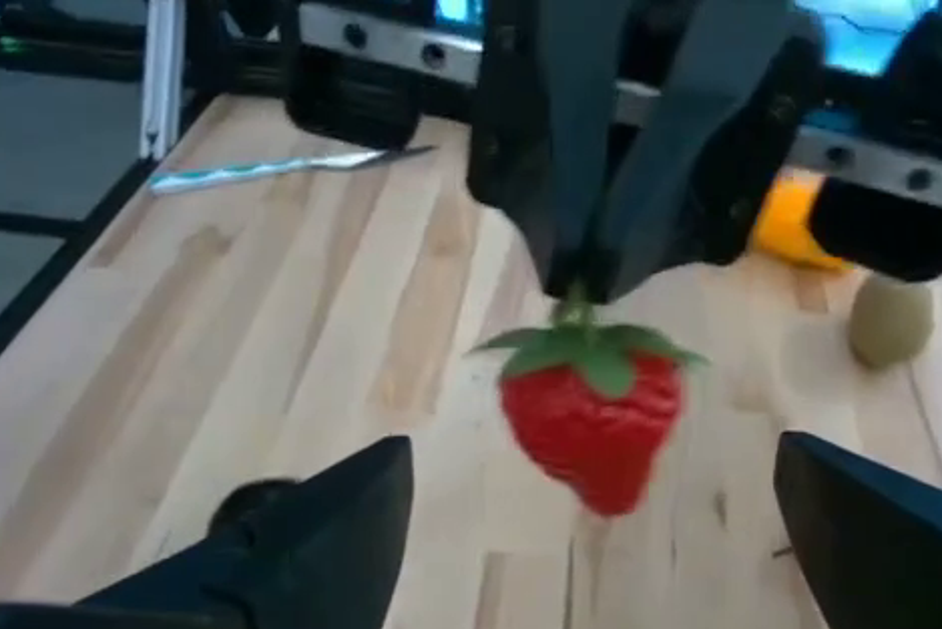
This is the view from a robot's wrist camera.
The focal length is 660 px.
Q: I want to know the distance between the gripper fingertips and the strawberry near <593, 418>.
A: About 9 mm.
